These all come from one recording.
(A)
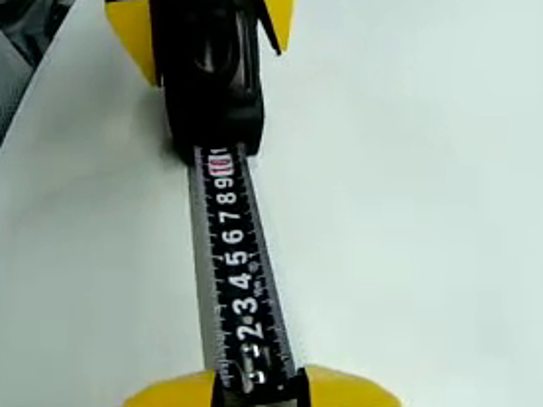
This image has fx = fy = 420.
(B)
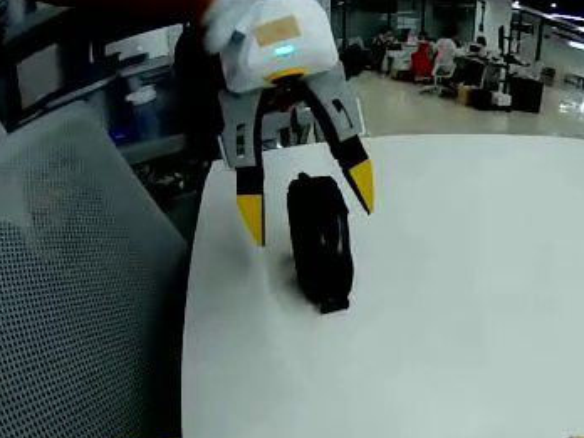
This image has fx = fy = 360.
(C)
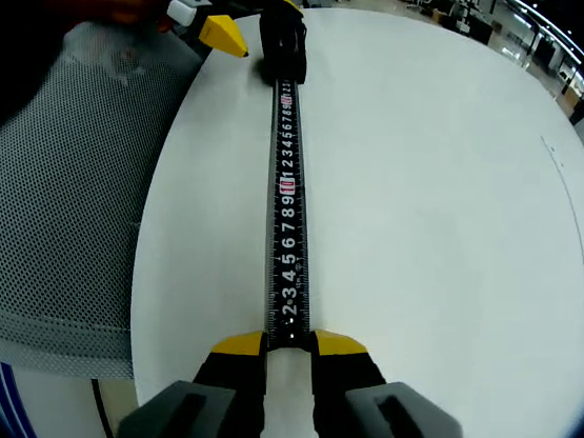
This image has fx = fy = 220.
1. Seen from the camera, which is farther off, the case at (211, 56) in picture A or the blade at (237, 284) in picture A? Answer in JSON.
{"answer": "case"}
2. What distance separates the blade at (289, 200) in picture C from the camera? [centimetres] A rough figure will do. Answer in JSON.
{"answer_cm": 14}
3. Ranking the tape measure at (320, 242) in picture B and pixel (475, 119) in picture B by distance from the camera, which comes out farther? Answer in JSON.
{"answer": "pixel (475, 119) in picture B"}
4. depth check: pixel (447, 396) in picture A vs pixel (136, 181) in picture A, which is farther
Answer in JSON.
{"answer": "pixel (136, 181) in picture A"}
